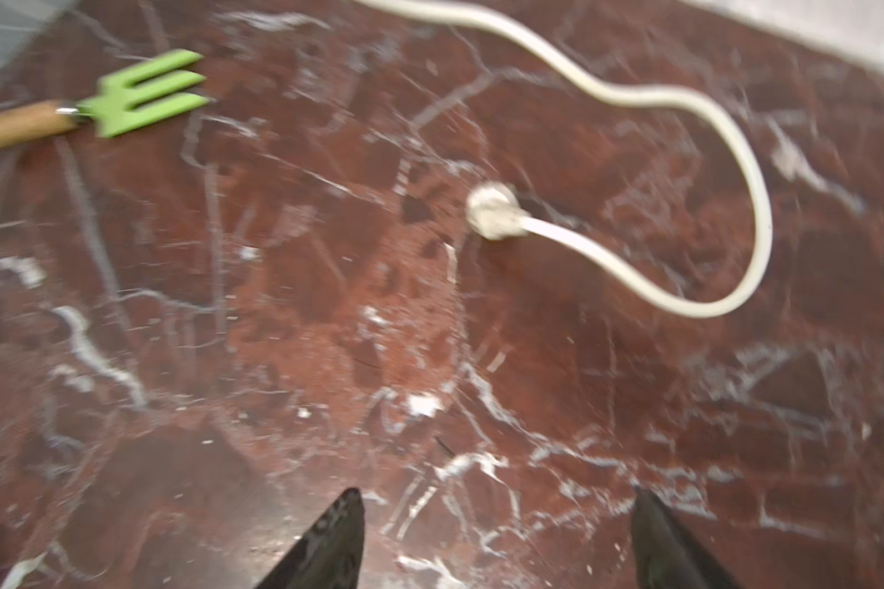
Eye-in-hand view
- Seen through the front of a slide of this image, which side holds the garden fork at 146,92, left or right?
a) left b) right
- a)
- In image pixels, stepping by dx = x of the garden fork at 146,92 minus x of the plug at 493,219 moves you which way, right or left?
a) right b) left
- b)
